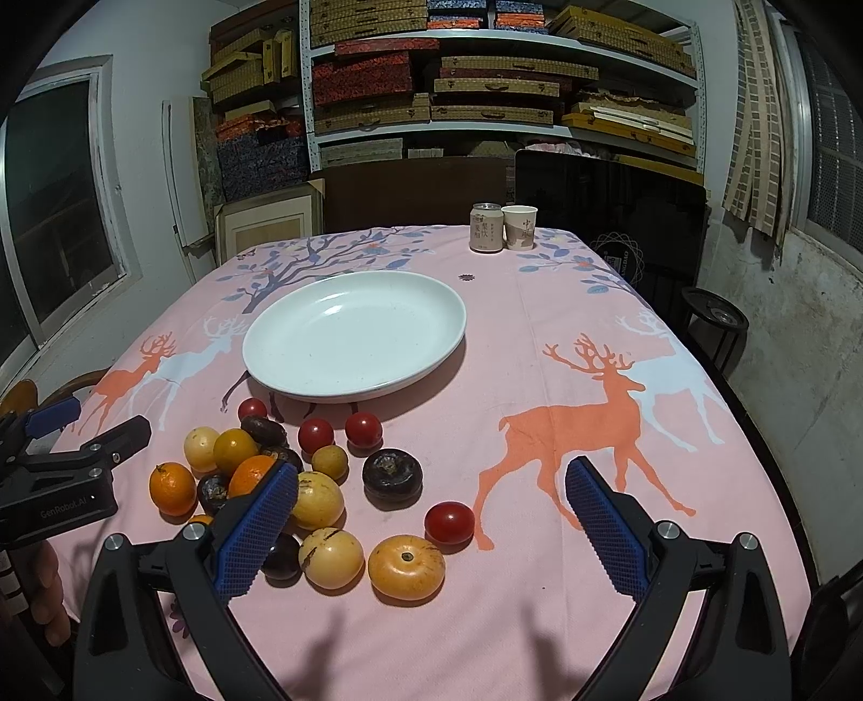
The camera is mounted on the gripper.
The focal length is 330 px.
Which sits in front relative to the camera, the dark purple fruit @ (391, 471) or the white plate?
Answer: The dark purple fruit is nearer.
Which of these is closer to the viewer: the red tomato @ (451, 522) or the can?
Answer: Closer: the red tomato
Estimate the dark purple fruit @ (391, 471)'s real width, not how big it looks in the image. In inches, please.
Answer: It measures about 1.6 inches.
